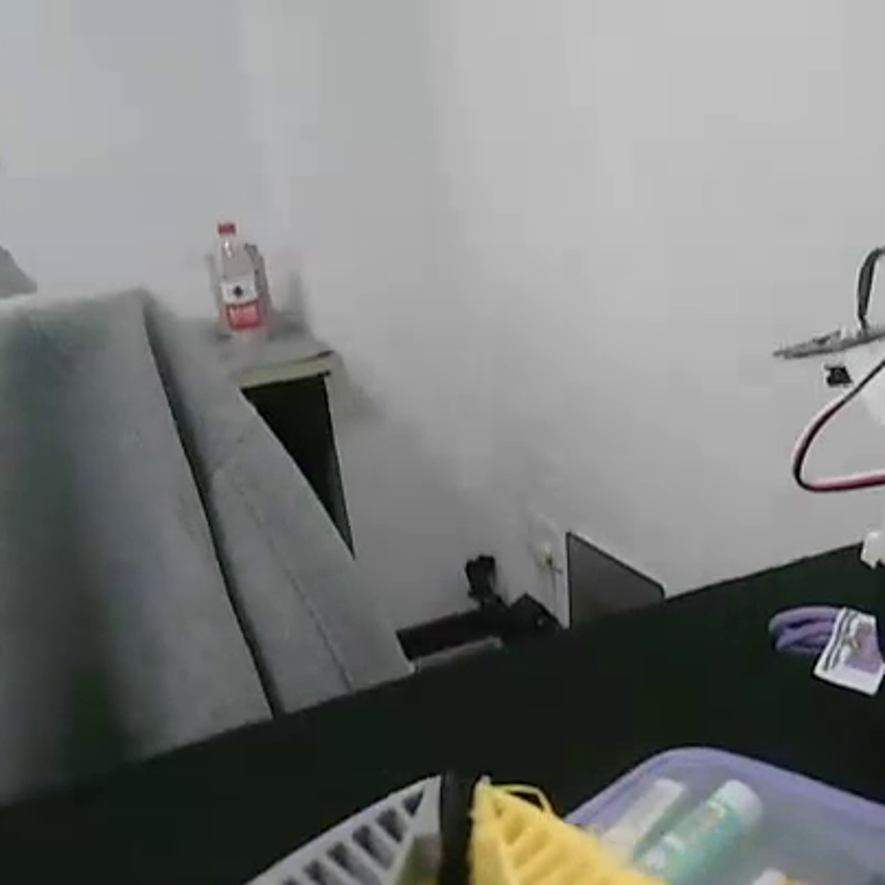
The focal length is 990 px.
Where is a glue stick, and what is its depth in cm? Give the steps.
Position in the image: (730, 811)
Edge pixels: (683, 817), (719, 855)
Span in pixels = √((719 - 683)² + (855 - 817)²) = 52 px
Physical span ≈ 2.1 cm
Depth = focal length · physical span / span in pixels = 990 · 2.1 / 52 = 40.0 cm
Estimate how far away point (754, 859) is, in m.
0.397
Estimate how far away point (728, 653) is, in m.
0.511
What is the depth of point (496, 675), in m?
0.513
